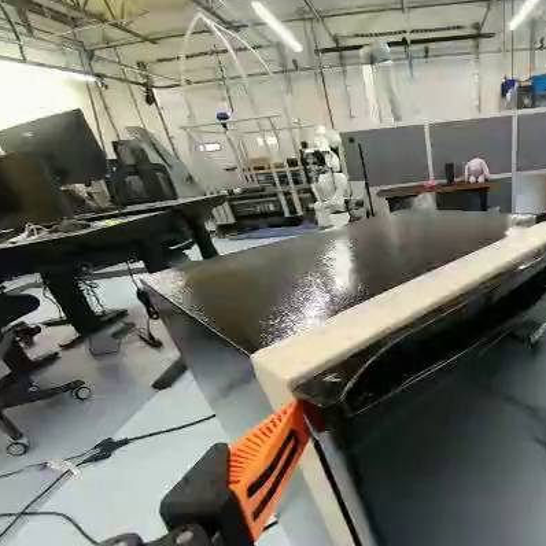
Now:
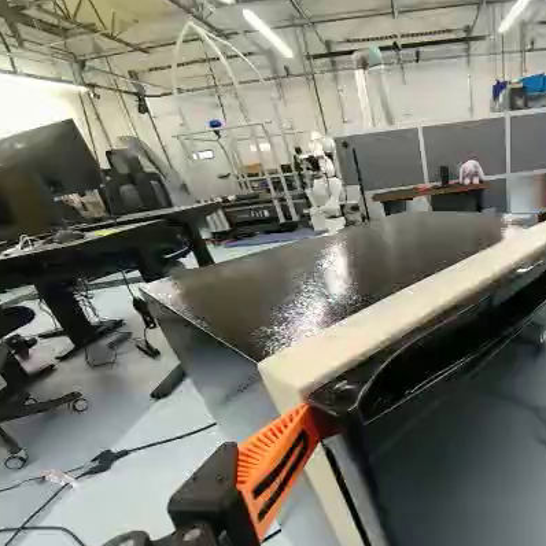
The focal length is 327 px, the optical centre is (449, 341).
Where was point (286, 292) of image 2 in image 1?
[283, 286]
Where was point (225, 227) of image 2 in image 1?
[230, 219]
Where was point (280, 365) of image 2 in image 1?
[271, 358]
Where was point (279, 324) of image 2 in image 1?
[274, 317]
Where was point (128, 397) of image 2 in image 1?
[130, 386]
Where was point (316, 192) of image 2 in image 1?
[321, 187]
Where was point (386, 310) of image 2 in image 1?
[378, 307]
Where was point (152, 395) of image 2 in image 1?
[154, 386]
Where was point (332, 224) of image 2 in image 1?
[337, 219]
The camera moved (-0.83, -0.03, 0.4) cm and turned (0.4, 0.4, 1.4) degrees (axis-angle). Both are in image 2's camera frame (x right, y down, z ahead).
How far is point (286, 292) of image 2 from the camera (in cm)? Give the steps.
In image 1: (283, 286)
Lens distortion: small
Without the rotation = (283, 286) rotated by (-0.4, -0.4, -1.4) degrees = (279, 292)
Parallax in x = 279 - 286 = -7 px, too small to triangulate
Estimated depth ≈ 29.3 cm
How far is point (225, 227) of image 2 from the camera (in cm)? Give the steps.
In image 1: (230, 219)
Lens distortion: small
Without the rotation = (230, 219) rotated by (-0.4, -0.4, -1.4) degrees = (224, 226)
Parallax in x = 224 - 225 = -1 px, too small to triangulate
Estimated depth ≈ 516.0 cm
